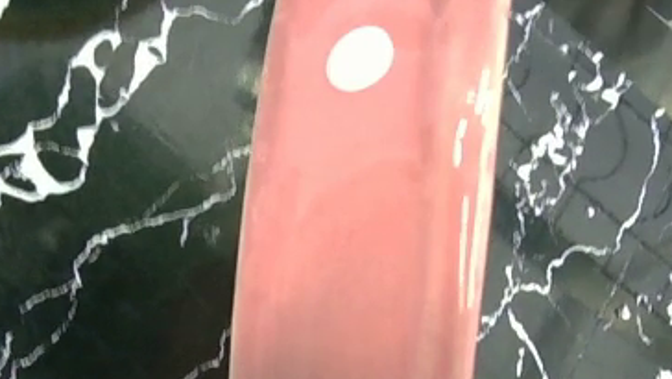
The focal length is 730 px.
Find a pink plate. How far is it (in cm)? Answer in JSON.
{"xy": [366, 220], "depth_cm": 7.9}
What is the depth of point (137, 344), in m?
0.238
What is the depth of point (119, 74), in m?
0.268
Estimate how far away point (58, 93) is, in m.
0.257
